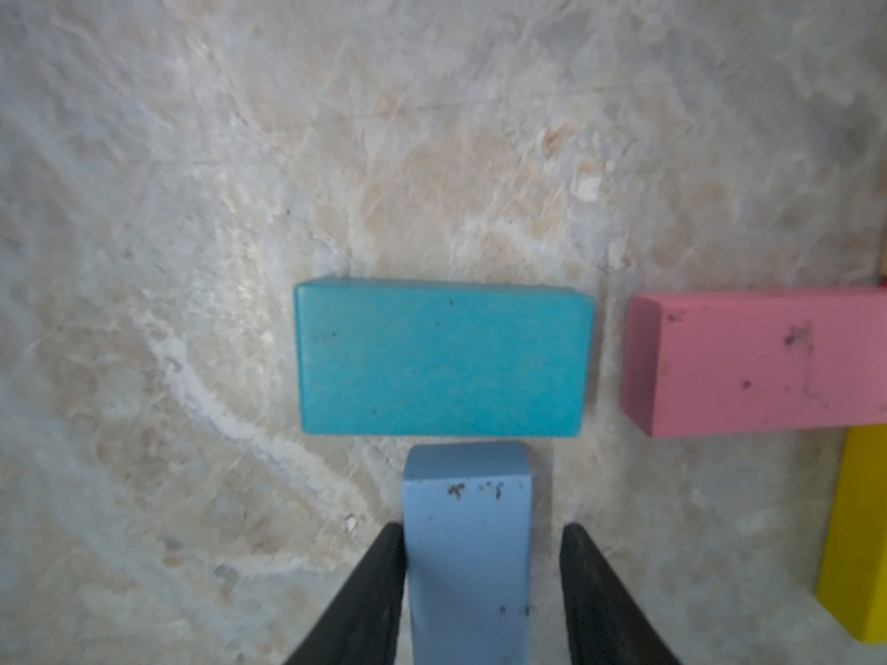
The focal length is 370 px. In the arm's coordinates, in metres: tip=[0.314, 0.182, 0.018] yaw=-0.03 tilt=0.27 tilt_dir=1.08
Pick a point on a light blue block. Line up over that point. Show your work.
Light blue block: at (467, 548)
Going straight down, the gripper lands at: (489, 544)
Error right in the picture ≈ -0.006 m
Error up in the picture ≈ 0.006 m
Picture right, in the arm's axes = (cos(yaw), sin(yaw)) = (cos(-0.03), sin(-0.03)) = (1.000, -0.030)
Picture up, in the arm's axes = (-sin(yaw), cos(yaw)) = (0.030, 1.000)
Move = error right × picture right + error up × picture up = -0.006 × (1.000, -0.030) + 0.006 × (0.030, 1.000) = (-0.006, 0.006) m
Goal = tip + move = (0.314, 0.182) + (-0.006, 0.006) = (0.308, 0.188) m
Length of the move = √((-0.006)² + 0.006²) = 0.008 m
Lined up already (within 0.02 m)? 0.008 < 0.02, so yes
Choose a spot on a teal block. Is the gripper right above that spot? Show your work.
Teal block: at (442, 357)
Going straight down, the gripper lands at: (489, 544)
Error right in the picture ≈ -0.011 m
Error up in the picture ≈ 0.048 m
Picture right, in the arm's axes = (cos(yaw), sin(yaw)) = (cos(-0.03), sin(-0.03)) = (1.000, -0.030)
Picture up, in the arm's axes = (-sin(yaw), cos(yaw)) = (0.030, 1.000)
Move = error right × picture right + error up × picture up = -0.011 × (1.000, -0.030) + 0.048 × (0.030, 1.000) = (-0.010, 0.048) m
Goal = tip + move = (0.314, 0.182) + (-0.010, 0.048) = (0.304, 0.230) m
Length of the move = √((-0.010)² + 0.048²) = 0.049 m
Lined up (within 0.02 m)? 0.049 ≥ 0.02, so no
